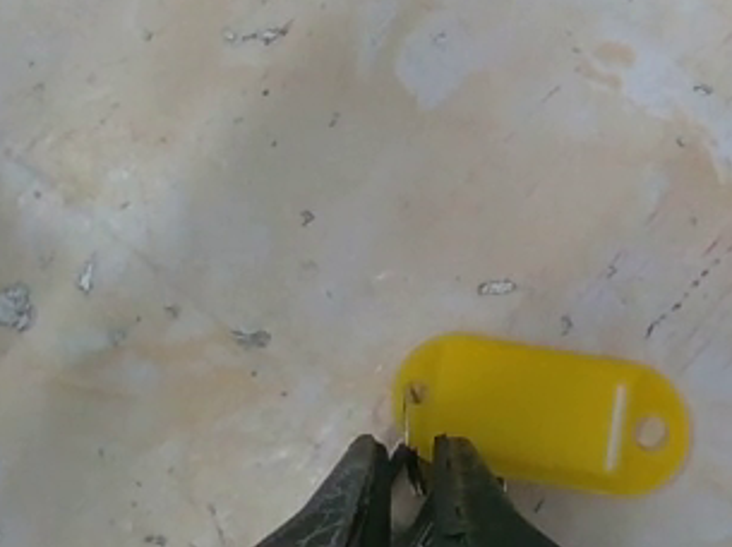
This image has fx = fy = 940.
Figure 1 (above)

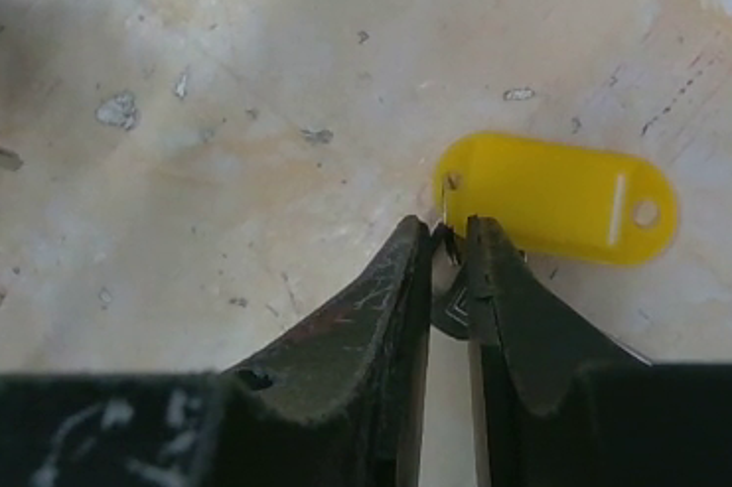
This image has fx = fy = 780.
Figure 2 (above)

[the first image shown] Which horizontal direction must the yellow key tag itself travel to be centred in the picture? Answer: Left.
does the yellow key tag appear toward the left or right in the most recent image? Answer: Right.
